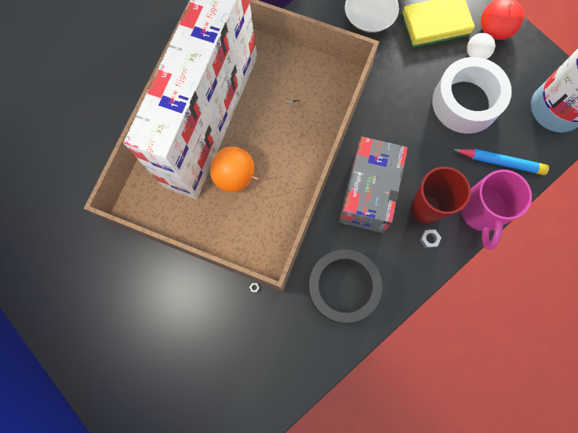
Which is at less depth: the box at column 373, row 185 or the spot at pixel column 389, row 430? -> The box at column 373, row 185
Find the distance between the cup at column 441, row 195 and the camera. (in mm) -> ~736 millimeters
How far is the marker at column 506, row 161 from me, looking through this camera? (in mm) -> ~759 millimeters
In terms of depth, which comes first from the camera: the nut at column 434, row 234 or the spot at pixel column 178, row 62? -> The spot at pixel column 178, row 62
